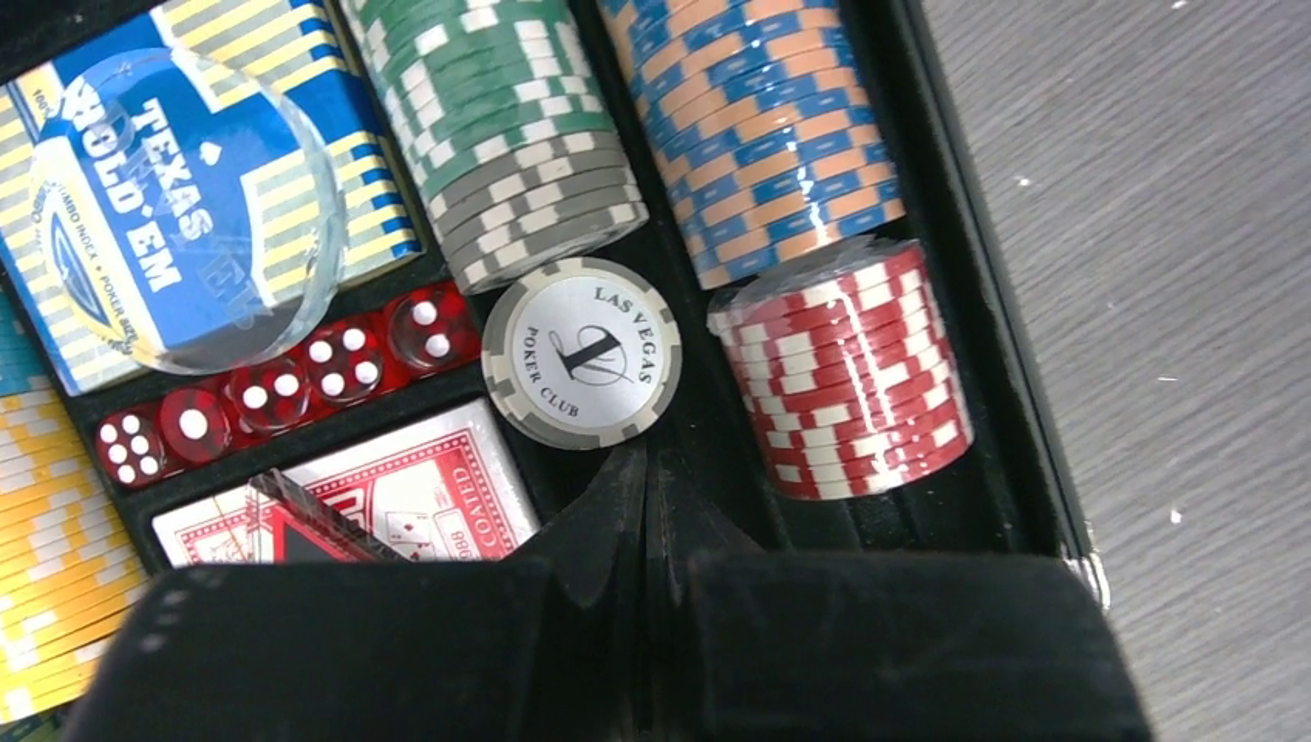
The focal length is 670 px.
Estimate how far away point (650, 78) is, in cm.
11.3
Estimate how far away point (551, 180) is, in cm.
11.2
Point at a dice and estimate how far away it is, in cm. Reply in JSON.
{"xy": [343, 348], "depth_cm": 14.2}
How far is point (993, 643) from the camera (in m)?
0.031
